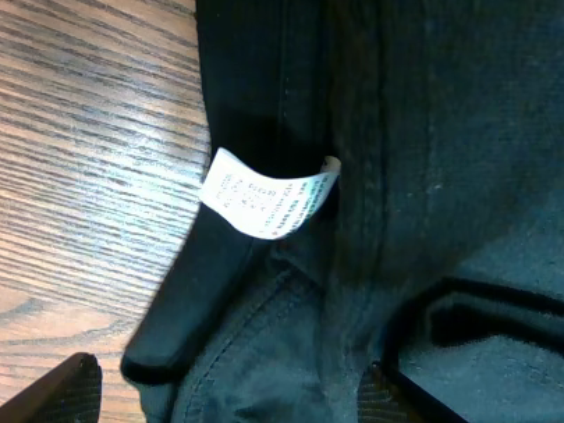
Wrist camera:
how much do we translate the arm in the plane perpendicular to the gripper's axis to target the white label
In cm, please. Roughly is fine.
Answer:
Right 1 cm; up 3 cm.
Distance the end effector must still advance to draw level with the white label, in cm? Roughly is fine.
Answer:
About 3 cm.
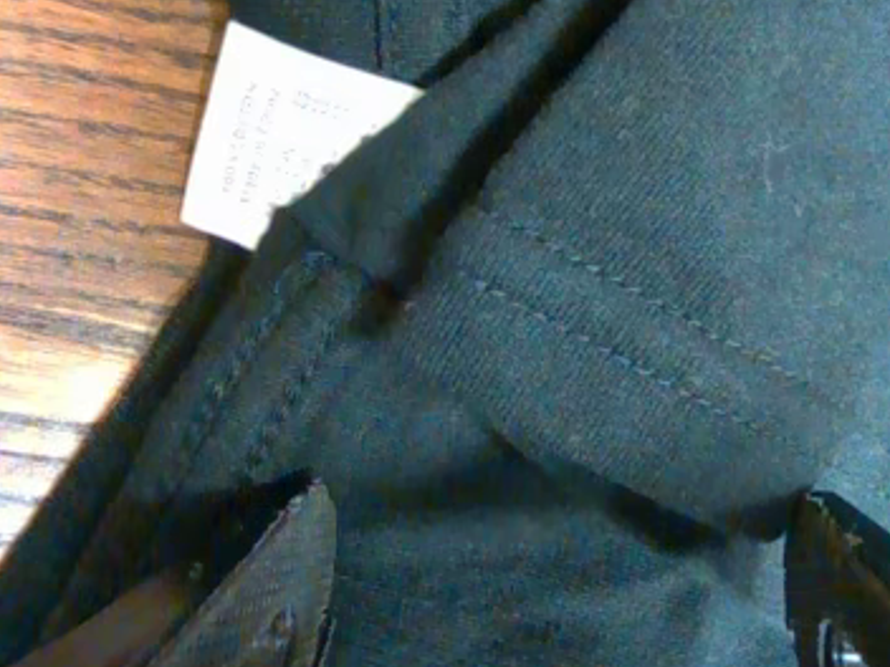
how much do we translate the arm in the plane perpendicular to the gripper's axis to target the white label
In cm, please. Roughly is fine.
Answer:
Left 3 cm; up 4 cm.
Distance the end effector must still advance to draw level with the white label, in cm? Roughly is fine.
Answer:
About 3 cm.
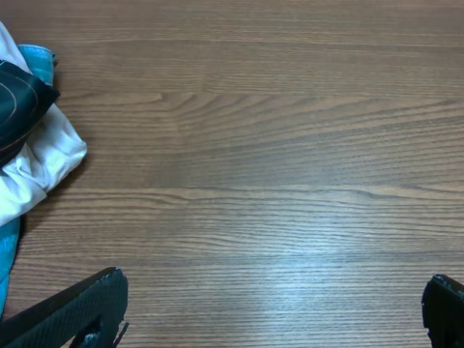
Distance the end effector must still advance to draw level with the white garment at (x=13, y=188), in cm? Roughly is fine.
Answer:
About 15 cm.
